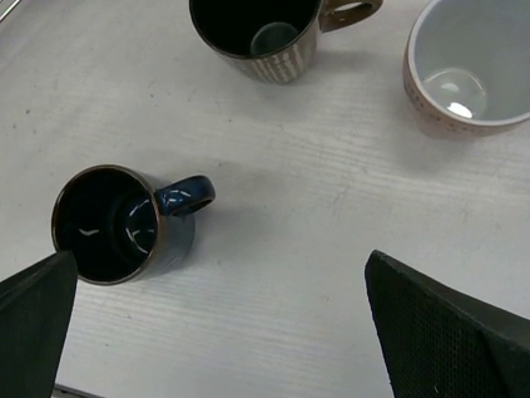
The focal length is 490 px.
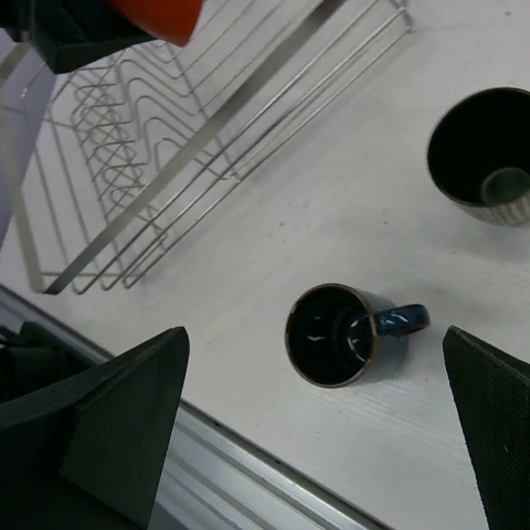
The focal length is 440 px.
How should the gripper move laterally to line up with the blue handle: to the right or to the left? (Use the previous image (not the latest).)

Left

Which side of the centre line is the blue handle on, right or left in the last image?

Right

